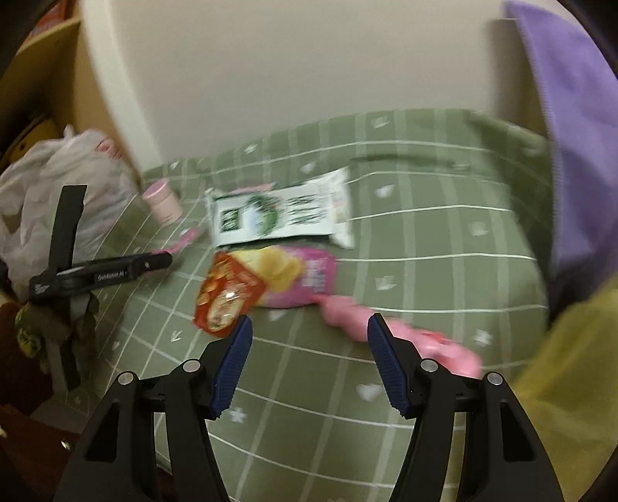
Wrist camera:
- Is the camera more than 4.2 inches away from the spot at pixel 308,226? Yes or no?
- Yes
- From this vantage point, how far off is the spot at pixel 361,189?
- Approx. 254 millimeters
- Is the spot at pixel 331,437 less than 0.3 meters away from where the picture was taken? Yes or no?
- Yes
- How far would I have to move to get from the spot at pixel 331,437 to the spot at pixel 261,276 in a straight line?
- Approx. 156 millimeters
